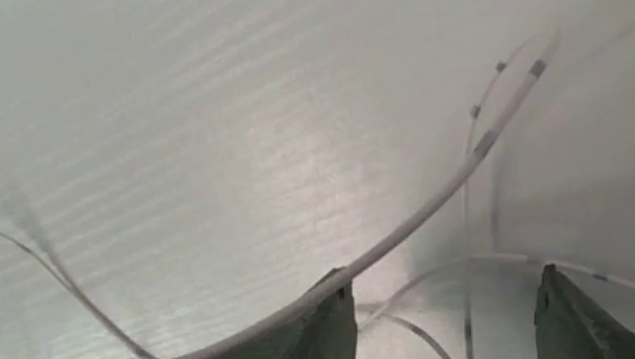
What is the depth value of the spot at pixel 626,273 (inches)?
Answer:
roughly 5.3 inches
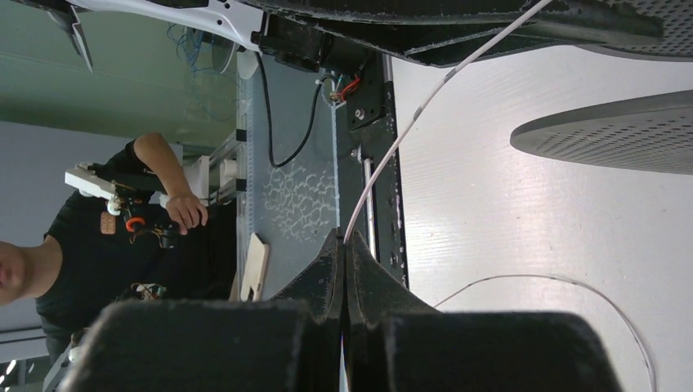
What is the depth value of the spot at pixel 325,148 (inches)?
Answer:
roughly 21.5 inches
